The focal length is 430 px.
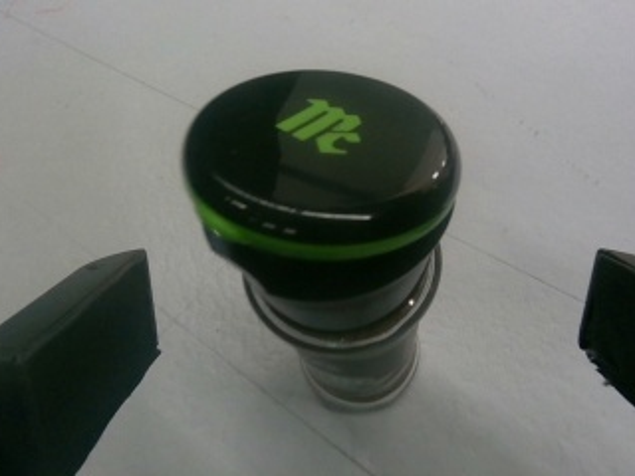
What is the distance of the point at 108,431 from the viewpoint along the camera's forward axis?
15.7 cm

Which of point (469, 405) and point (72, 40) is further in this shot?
point (72, 40)

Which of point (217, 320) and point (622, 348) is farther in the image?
point (217, 320)

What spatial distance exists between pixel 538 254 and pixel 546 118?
2.95 inches

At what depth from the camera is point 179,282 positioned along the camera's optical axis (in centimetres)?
18.4

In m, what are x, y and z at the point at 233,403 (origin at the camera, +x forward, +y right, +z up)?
(0.156, -0.030, -0.060)

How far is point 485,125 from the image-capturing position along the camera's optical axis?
204 millimetres

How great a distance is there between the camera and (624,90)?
0.203m

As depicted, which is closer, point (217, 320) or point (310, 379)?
point (310, 379)

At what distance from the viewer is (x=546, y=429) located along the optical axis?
0.138m

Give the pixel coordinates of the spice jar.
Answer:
(328,238)

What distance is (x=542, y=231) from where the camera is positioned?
0.172 metres

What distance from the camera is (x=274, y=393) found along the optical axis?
0.156 metres

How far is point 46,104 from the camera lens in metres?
0.256

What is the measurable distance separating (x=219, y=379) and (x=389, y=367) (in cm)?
7.5

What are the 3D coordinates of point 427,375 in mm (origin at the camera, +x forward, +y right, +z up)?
(151, 39, -49)

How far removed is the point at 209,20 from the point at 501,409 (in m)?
0.272

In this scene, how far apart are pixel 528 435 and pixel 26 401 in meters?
0.140
